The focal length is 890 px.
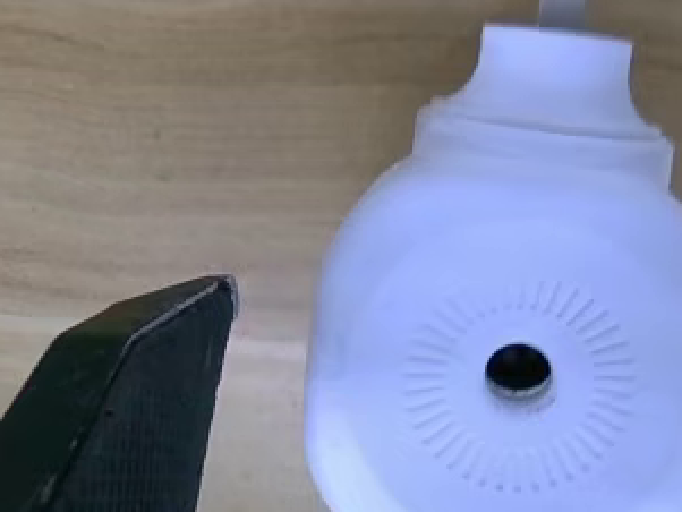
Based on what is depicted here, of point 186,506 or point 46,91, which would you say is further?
point 46,91

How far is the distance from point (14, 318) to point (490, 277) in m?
0.108

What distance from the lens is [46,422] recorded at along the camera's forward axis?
0.232 feet

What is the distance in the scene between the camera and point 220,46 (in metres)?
0.154

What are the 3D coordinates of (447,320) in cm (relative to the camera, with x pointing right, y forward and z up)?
(1.2, 9.5, -0.7)

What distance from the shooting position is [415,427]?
0.097 meters

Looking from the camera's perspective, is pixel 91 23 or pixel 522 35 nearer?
pixel 522 35

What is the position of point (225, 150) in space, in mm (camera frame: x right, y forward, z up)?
(-20, 158, 19)

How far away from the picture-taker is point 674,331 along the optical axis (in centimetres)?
9.1

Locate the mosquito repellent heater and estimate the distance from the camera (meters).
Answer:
[526, 402], 0.096 meters

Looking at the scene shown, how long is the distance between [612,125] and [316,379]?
43mm

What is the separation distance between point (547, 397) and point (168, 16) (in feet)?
0.318

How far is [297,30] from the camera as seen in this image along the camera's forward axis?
15.2cm

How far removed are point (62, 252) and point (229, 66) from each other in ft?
0.150

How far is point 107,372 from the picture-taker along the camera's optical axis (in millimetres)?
77

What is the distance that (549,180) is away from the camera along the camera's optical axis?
0.300ft

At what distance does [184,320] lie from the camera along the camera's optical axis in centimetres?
10.1
